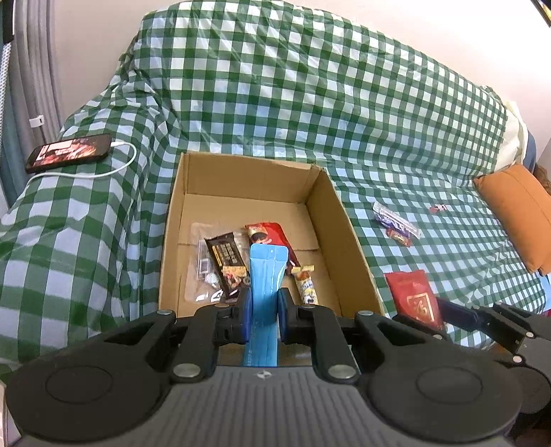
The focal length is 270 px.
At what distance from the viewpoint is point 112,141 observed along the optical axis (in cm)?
39.1

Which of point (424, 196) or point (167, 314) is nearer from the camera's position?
point (167, 314)

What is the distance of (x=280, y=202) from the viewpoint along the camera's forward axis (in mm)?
569

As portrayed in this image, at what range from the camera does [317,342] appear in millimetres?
75

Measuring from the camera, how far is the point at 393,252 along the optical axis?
0.580 m

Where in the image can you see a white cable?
(94, 176)

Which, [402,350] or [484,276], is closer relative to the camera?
[402,350]

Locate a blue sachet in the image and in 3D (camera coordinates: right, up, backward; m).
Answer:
(266, 276), at (-0.005, -0.031, -0.152)

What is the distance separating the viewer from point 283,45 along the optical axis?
568mm

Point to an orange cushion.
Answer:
[521, 213]

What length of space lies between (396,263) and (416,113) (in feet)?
1.744

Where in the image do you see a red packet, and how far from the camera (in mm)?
(269, 232), 478 mm

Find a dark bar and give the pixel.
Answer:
[228, 264]

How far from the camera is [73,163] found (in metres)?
0.311

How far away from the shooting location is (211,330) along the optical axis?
0.260 feet

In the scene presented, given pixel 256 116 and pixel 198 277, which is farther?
pixel 256 116

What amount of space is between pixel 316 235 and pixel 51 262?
0.454 m

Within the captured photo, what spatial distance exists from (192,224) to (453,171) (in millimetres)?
992

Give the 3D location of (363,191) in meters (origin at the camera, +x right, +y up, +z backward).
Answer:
(0.248, 0.091, -0.711)

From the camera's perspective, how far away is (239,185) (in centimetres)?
52.2

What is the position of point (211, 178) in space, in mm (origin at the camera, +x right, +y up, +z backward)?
(-124, 88, -496)

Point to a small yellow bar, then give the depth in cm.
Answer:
(304, 283), 40.8 cm

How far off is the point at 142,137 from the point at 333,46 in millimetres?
541
